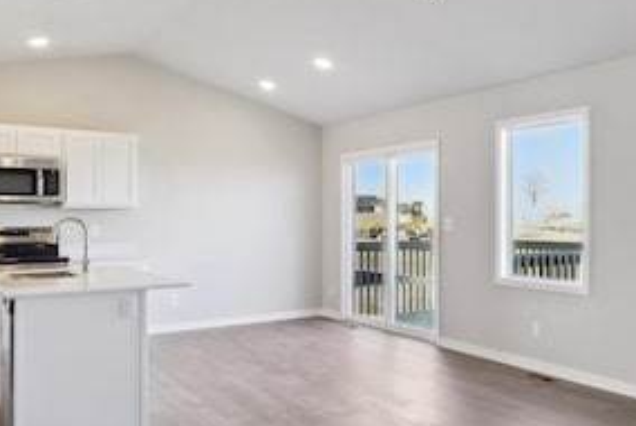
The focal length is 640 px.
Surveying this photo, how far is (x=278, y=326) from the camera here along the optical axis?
7714 mm

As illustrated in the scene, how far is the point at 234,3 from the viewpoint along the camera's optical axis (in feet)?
17.9

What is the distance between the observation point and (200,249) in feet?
25.4

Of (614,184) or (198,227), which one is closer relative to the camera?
(614,184)

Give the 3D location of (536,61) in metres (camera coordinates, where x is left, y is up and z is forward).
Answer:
(-1.77, 1.22, 4.94)

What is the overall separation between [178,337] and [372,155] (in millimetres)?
2973

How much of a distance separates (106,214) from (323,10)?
347 cm

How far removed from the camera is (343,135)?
803 cm

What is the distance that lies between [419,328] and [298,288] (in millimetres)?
2032

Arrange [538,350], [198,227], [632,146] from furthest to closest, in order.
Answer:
[198,227] → [538,350] → [632,146]

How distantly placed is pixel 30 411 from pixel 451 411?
8.25 feet

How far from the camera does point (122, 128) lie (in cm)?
732

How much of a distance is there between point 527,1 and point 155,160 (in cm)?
473

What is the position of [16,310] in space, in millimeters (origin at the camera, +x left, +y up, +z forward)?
(1578, -529, 3677)

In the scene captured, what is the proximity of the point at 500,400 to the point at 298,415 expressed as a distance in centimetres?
144

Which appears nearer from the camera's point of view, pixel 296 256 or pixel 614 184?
pixel 614 184

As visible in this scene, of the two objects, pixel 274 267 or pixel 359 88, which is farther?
pixel 274 267

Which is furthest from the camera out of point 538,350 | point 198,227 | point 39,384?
point 198,227

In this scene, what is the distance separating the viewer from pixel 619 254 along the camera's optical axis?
4477 millimetres

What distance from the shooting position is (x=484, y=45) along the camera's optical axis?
4.95 metres

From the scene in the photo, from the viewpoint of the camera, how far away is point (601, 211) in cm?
462

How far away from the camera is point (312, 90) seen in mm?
7173

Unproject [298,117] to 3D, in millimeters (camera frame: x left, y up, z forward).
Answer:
(189, 1215, 8323)
